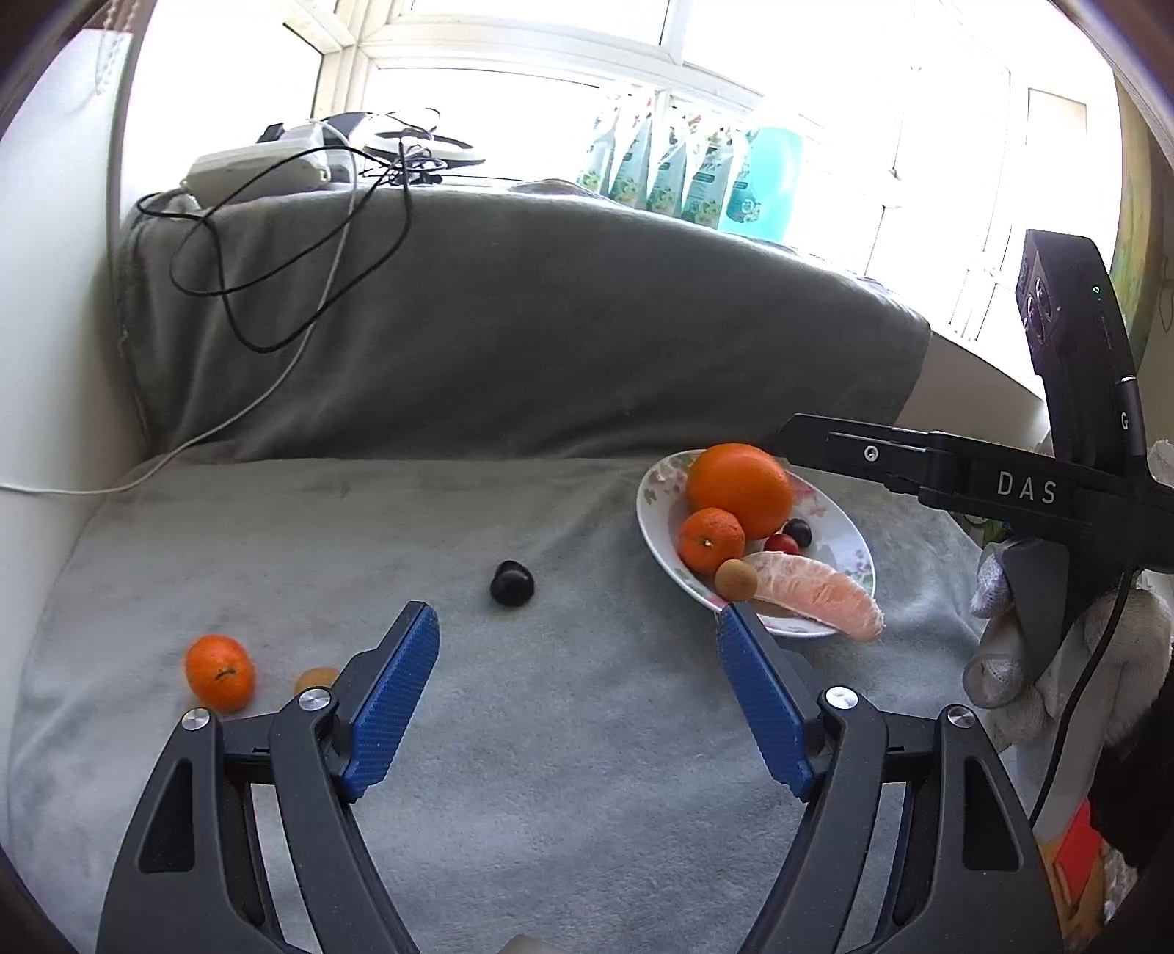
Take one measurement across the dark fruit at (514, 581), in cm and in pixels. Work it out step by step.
Real span ≈ 2.4 cm
Edge pixels: (502, 605), (523, 565)
Span in pixels = √((523 − 502)² + (605 − 565)²) = 45 px
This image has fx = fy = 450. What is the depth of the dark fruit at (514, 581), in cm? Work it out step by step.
Distance from the camera = focal length × real span ÷ span in pixels = 450 × 2.4 ÷ 45 = 24.0 cm
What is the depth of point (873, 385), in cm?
42.4
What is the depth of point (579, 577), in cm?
26.3
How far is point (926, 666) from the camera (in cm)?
23.0
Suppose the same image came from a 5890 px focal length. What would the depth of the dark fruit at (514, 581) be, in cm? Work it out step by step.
Distance from the camera = focal length × real span ÷ span in pixels = 5890 × 2.4 ÷ 45 = 314.1 cm
